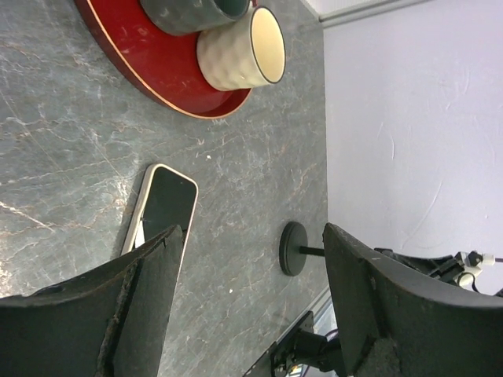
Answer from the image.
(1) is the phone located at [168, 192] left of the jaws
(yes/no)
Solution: yes
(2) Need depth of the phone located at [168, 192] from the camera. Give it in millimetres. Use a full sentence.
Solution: From the viewpoint of this photo, the phone located at [168, 192] is 341 millimeters away.
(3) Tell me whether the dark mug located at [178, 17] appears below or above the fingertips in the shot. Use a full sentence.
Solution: The dark mug located at [178, 17] appears above the fingertips in the shot.
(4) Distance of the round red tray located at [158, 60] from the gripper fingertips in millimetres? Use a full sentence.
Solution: The gap from the gripper tips to the round red tray located at [158, 60] is around 266 millimeters.
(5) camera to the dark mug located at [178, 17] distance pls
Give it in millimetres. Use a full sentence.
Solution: Looking through the camera, the dark mug located at [178, 17] is about 307 millimeters away.
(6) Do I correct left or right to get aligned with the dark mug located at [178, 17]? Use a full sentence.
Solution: The dark mug located at [178, 17] is positioned to the gripper's left.
